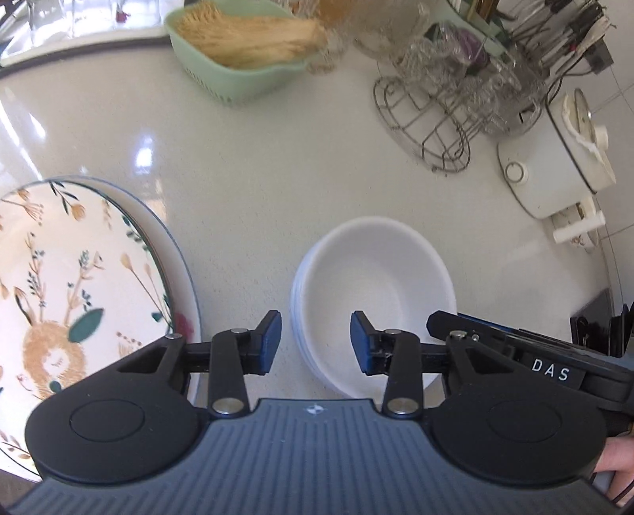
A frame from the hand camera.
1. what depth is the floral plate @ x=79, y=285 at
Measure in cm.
Looks like 13.7 centimetres.
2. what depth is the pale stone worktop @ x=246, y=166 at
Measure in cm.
Looks like 23.8 centimetres.
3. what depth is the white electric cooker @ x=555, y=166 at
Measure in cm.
Looks like 32.4 centimetres.
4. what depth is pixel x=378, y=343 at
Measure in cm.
Looks like 10.4 centimetres.
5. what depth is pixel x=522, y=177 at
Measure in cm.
Looks like 36.6 centimetres.
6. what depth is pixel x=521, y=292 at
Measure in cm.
Looks like 33.8 centimetres.
